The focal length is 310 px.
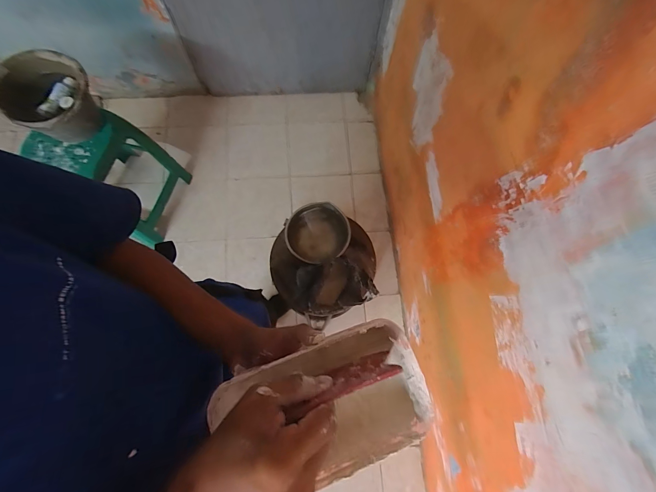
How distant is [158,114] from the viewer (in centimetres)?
153.0

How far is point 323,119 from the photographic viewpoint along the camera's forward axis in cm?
149.1

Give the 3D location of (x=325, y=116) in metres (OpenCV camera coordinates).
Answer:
(-0.013, -0.624, 1.483)

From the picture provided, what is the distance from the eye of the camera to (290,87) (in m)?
1.478

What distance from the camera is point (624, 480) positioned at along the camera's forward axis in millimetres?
389

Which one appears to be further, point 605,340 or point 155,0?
point 155,0

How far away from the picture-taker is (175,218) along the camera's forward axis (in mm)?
1378

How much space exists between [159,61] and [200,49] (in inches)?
7.79

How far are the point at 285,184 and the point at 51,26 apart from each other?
3.429 ft

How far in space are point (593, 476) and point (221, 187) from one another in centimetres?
143.1

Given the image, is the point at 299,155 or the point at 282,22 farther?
the point at 299,155

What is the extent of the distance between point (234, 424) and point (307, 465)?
5.7cm

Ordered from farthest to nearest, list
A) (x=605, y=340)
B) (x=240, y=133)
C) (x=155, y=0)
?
1. (x=240, y=133)
2. (x=155, y=0)
3. (x=605, y=340)

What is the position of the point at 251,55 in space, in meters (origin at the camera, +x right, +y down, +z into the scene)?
(-0.329, -0.819, 1.322)

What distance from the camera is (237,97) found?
4.961 feet

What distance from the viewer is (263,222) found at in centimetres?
136.7

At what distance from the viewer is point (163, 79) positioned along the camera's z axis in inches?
54.62

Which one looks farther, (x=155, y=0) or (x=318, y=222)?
(x=155, y=0)

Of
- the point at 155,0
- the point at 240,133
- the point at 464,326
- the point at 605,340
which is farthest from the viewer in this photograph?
the point at 240,133

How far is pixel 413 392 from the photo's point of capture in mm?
303

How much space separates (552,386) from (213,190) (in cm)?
136.2

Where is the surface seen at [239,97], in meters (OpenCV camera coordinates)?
(-0.436, -0.729, 1.513)

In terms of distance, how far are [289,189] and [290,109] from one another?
1.333ft
